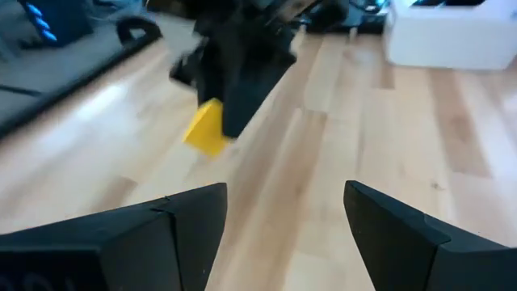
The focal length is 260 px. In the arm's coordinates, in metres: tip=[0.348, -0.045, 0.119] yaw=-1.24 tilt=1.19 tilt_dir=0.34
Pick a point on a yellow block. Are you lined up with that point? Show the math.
Yellow block: pixel (205, 128)
Going straight down, the gripper lands: below the image
Offset right in the image ~ -0.054 m
Offset up in the image ~ 0.090 m
Image right, in the arm's axes = (cos(yaw), sin(yaw)) = (cos(-1.24), sin(-1.24)) = (0.325, -0.946)
Image up, in the arm's axes = (-sin(yaw), cos(yaw)) = (0.946, 0.325)
Move = offset right * image right + offset up * image up = -0.054 * (0.325, -0.946) + 0.090 * (0.946, 0.325) = (0.068, 0.080) m
Target = tip + move = (0.348, -0.045) + (0.068, 0.080) = (0.416, 0.035) m
Distance to move = sqrt(0.068**2 + 0.080**2) = 0.105 m
Lined up (within 0.02 m)? 0.105 >= 0.02, so no
